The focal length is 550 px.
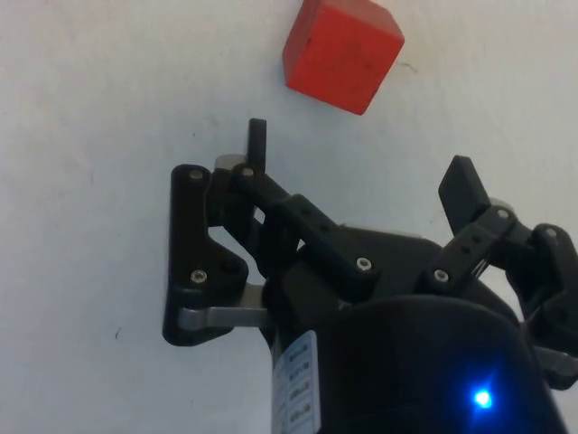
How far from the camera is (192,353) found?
1.729ft

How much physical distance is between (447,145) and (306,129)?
0.336ft

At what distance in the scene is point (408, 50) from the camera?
0.348 meters

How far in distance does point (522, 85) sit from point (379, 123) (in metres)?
0.096

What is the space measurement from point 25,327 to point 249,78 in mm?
311

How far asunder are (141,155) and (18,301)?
18.9 centimetres

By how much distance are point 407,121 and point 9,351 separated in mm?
409

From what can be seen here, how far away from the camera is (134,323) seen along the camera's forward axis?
49.5cm

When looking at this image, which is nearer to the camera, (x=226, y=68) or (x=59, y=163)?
(x=226, y=68)

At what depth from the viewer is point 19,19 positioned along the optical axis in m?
0.322

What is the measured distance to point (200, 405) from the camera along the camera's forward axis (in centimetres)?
58.1

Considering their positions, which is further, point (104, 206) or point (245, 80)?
point (104, 206)

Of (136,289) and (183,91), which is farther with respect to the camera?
(136,289)

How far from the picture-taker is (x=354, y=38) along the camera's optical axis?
0.948 ft

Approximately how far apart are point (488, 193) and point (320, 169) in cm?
13.3

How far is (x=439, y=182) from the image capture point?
41.4 centimetres

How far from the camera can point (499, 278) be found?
485mm

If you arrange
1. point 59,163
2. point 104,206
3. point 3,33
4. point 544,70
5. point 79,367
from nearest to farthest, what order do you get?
1. point 3,33
2. point 544,70
3. point 59,163
4. point 104,206
5. point 79,367

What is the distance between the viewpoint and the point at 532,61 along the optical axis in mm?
357

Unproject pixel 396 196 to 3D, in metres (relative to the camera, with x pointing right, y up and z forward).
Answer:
(0.081, 0.023, 0.420)

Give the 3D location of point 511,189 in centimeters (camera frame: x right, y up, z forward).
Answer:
(16.8, 2.9, 42.2)

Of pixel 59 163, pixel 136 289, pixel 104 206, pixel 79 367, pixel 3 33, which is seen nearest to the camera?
pixel 3 33

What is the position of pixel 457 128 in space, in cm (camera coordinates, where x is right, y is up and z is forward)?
(11.6, 6.8, 38.6)
